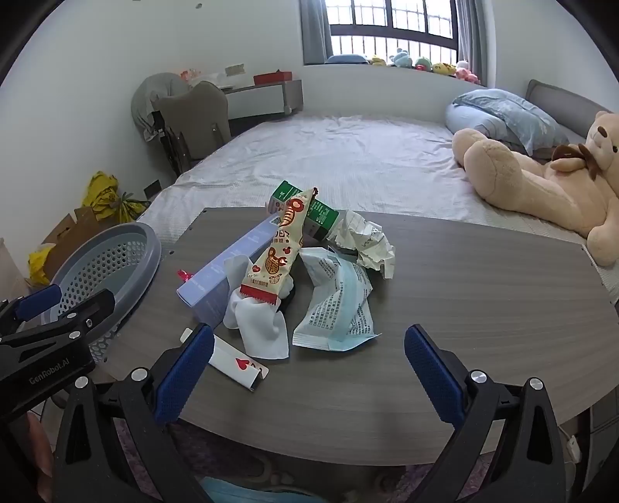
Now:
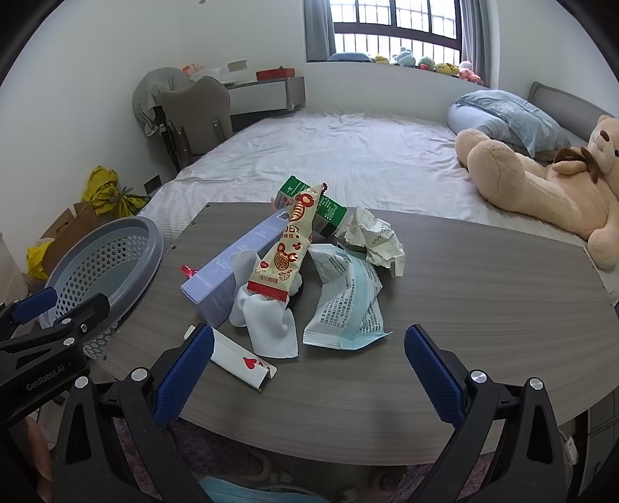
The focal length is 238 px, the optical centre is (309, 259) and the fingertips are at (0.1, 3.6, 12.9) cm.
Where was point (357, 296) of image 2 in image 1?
[346, 298]
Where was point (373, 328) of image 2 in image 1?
[363, 329]
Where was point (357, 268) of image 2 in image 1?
[346, 271]
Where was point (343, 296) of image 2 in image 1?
[331, 299]
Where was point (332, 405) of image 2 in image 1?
[325, 406]
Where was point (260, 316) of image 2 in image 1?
[252, 319]
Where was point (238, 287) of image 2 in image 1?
[232, 291]
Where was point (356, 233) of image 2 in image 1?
[346, 236]
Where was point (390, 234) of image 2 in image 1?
[381, 236]
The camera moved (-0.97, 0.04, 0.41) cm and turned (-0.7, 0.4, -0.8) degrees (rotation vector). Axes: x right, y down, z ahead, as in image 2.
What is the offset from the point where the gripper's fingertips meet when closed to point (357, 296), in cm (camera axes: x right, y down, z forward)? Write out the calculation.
Match in image 1: (346, 298)
Lens distortion: small
Without the rotation = (346, 298) rotated by (0.7, -0.4, 0.8) degrees = (344, 295)
Shift in x = 344 − 357 = -13 px
Pixels from centre = 344 − 309 = 35 px
Depth = (focal length × move right − pixels from centre × move ahead) ÷ shift = (238 × (-0.97) − 35 × 0.41) ÷ (-13) = (-230.86 − 14.35) ÷ (-13) = -245.21 ÷ (-13) = 18.9 cm
Right of the camera = (x − centre x) × depth ÷ focal length = (357 − 309) × 18.9 ÷ 238 = 3.8 cm
Down from the camera = (y − centre y) × depth ÷ focal length = (296 − 259) × 18.9 ÷ 238 = 2.9 cm
From the fingertips = (right, down, depth) − fingertips = (3.8, 2.9, 18.9) − (0.1, 3.6, 12.9) = (3.7, -0.7, 6.0) cm
Between the fingers? no
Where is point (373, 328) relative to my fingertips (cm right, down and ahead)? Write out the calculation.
Match in image 1: (363, 329)
Lens distortion: too large to triangulate
Depth by eye ≈ 18.7 cm
Right of the camera ≈ 5.3 cm
Down from the camera ≈ 5.7 cm
From the fingertips = (right, down, depth) − fingertips = (5.3, 5.7, 18.7) − (0.1, 3.6, 12.9) = (5.2, 2.1, 5.8) cm
Between the fingers? no
